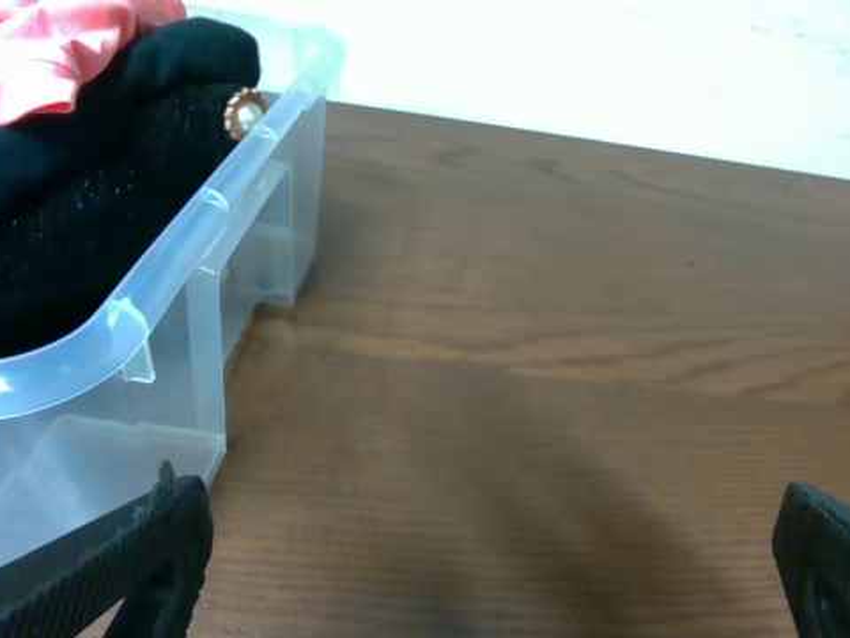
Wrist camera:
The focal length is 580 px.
The lateral move that lines the hand up with the container seen at column 54, row 435 is 5.0 inches left.
